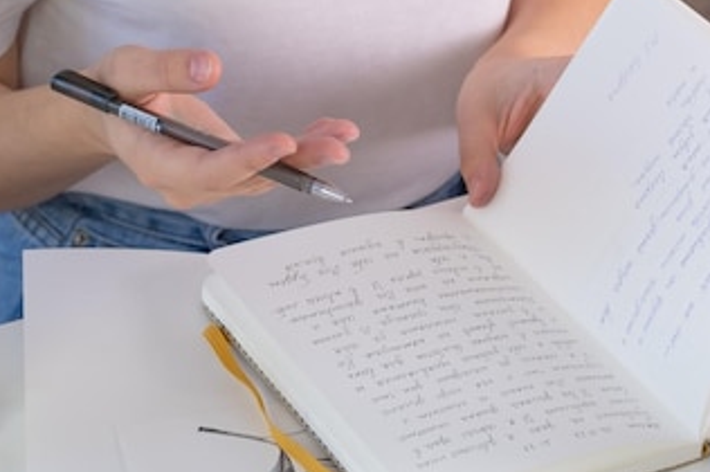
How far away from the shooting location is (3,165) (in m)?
1.03

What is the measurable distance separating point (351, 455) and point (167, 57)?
21 cm

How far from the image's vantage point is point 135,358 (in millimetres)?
866

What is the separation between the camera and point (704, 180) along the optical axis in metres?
0.80

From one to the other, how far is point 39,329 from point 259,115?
0.80ft

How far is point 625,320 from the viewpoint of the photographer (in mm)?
826

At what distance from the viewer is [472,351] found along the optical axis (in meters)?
0.82

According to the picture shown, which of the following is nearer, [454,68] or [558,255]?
[558,255]

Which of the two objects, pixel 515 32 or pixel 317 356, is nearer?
pixel 317 356

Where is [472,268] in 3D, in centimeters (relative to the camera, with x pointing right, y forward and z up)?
(6, 88, -2)

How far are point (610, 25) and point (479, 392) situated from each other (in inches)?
7.6

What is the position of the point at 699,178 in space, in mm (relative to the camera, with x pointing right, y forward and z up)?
(153, 801, 25)

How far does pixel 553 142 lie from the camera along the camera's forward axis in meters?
0.89

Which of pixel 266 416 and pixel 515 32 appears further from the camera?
pixel 515 32

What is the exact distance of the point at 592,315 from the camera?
2.77ft

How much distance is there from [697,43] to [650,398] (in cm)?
16

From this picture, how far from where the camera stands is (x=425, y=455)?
763mm

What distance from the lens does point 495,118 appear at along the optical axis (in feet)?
3.16

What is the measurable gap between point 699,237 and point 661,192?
34mm

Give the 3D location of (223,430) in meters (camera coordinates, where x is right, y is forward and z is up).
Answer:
(-0.06, 0.82, -0.09)

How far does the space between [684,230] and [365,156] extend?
337 millimetres
